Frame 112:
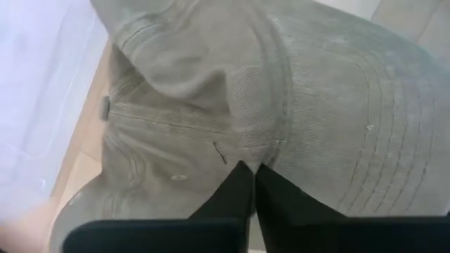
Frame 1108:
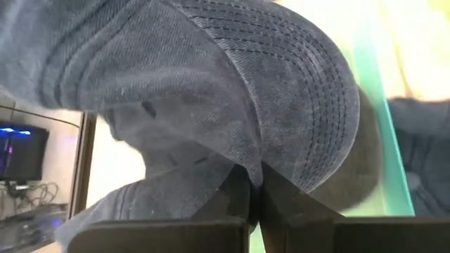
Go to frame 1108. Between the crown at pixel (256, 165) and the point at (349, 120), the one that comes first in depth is the crown at pixel (256, 165).
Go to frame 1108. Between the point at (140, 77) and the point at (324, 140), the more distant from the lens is the point at (324, 140).
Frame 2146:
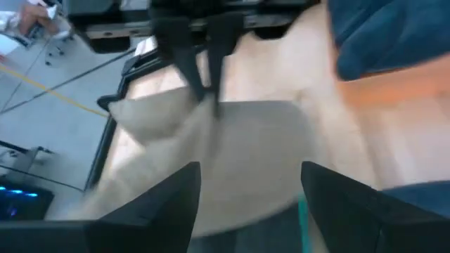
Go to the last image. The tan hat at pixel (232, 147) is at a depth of 18.0 cm.
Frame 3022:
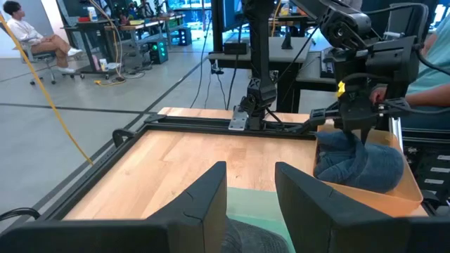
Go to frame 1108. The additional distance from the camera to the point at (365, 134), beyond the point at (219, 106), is 10.8 cm.
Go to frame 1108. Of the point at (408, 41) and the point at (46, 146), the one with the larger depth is the point at (46, 146).
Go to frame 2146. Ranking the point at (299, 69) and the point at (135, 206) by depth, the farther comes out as the point at (299, 69).
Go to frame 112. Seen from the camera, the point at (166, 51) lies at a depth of 13.3 cm.
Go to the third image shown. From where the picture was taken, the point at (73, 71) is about 344.1 cm away.
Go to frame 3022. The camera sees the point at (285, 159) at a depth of 60.9 cm.
